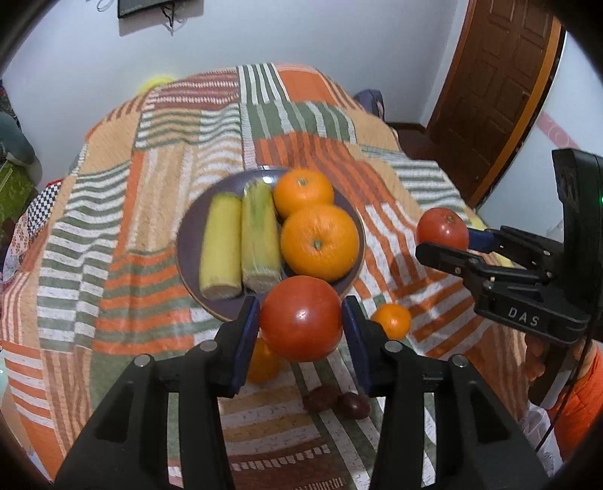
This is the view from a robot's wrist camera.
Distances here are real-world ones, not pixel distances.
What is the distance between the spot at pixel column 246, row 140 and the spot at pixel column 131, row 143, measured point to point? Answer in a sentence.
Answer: Going straight from the spot at pixel column 246, row 140 to the spot at pixel column 131, row 143 covers 206 millimeters.
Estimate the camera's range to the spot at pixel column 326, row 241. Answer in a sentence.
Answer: The spot at pixel column 326, row 241 appears at a camera distance of 179 millimeters.
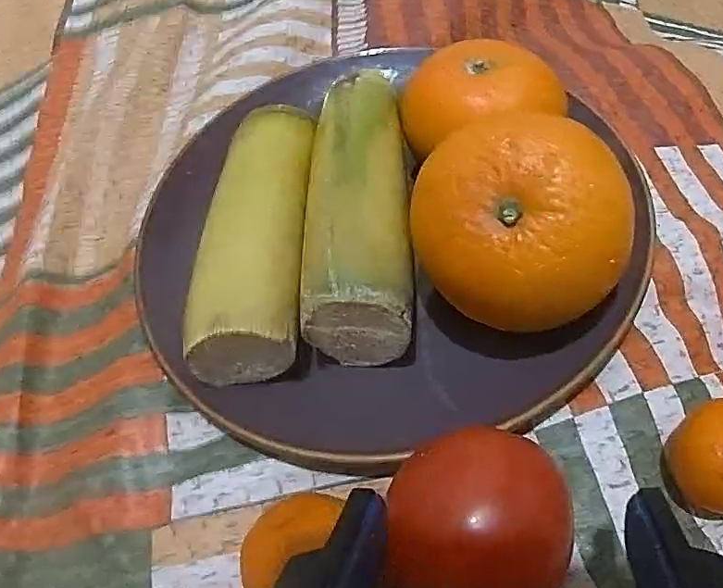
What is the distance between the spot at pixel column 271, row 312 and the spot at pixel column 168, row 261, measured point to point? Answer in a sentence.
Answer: Going straight from the spot at pixel column 271, row 312 to the spot at pixel column 168, row 261 covers 66 millimeters.
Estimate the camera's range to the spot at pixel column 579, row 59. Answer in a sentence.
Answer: The spot at pixel column 579, row 59 appears at a camera distance of 273 millimeters.
